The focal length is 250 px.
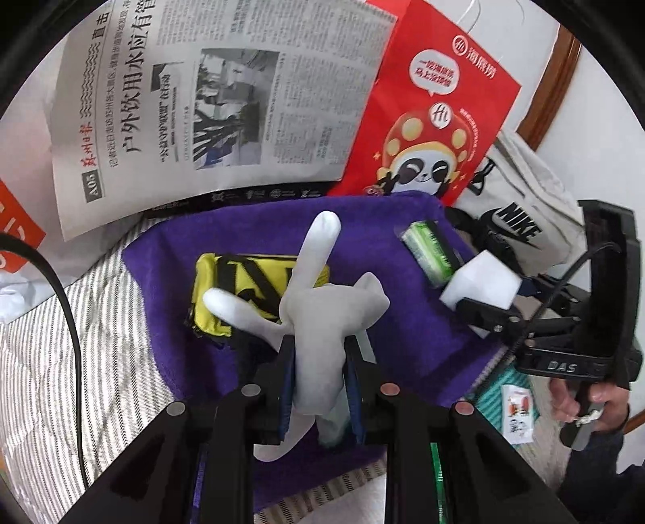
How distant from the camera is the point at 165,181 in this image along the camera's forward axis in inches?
5.87

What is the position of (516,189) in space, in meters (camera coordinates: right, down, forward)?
(0.330, -0.151, 0.295)

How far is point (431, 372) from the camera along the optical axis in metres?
0.188

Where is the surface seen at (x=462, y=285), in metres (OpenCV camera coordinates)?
(0.106, 0.004, 0.161)

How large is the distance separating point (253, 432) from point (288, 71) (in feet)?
0.741

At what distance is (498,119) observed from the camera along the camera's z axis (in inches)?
8.92

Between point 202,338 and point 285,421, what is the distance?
0.110 m

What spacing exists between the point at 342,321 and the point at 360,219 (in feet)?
0.614

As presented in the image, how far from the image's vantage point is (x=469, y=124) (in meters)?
0.230

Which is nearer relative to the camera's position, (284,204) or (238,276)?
(238,276)

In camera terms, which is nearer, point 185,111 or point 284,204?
point 185,111

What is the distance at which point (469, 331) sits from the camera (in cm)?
22.6

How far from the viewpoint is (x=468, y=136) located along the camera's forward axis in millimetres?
245

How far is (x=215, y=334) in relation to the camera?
14.0 centimetres

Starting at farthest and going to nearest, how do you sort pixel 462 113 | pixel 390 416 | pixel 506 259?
1. pixel 506 259
2. pixel 462 113
3. pixel 390 416

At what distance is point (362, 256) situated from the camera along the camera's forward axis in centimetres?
24.8

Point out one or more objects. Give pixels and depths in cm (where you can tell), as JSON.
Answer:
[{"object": "purple towel", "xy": [375, 242], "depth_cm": 26.8}, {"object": "newspaper", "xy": [210, 101], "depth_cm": 13.8}, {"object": "grey glove", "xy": [323, 310], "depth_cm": 10.3}, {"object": "striped bedding", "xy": [53, 351]}]

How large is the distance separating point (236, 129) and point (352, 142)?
117mm
